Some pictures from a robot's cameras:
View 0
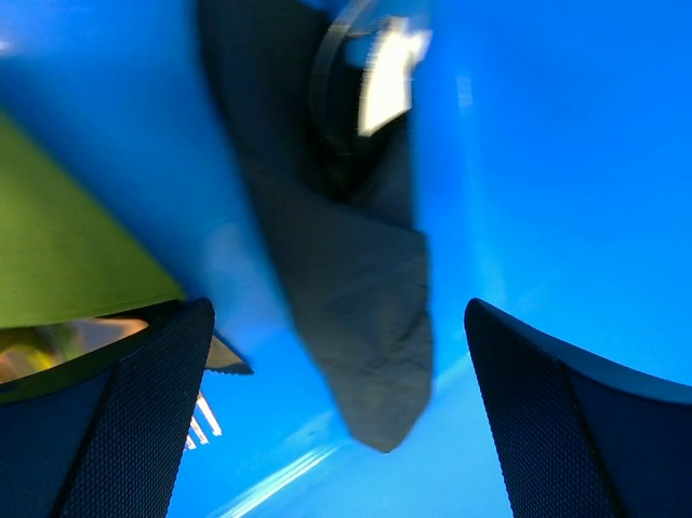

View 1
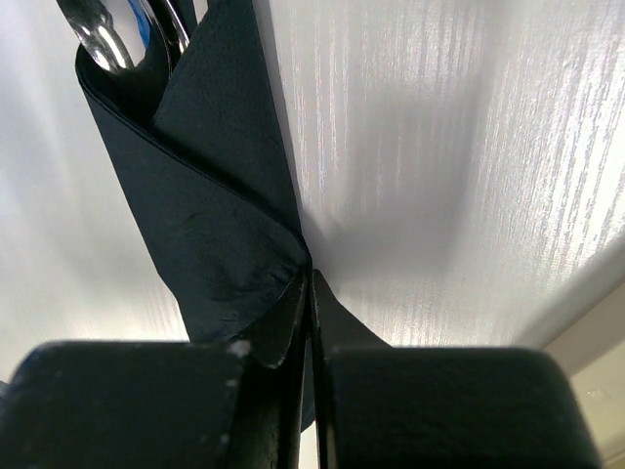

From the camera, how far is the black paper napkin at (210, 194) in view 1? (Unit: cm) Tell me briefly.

About 14.1 cm from the camera.

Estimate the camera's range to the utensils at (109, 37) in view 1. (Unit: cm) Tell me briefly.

12.3 cm, roughly.

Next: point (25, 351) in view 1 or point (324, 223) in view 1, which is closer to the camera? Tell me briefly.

Point (324, 223) in view 1, by the look of it.

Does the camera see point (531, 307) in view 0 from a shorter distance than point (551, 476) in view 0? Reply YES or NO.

NO.

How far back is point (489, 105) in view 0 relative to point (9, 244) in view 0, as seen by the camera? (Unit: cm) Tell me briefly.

It's 6.0 cm deeper.

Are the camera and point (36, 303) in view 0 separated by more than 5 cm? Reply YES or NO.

YES.

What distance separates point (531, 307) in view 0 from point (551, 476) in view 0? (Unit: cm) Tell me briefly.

My estimate is 13.8 cm.

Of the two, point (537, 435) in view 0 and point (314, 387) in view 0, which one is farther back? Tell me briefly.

Point (314, 387) in view 0 lies farther out.

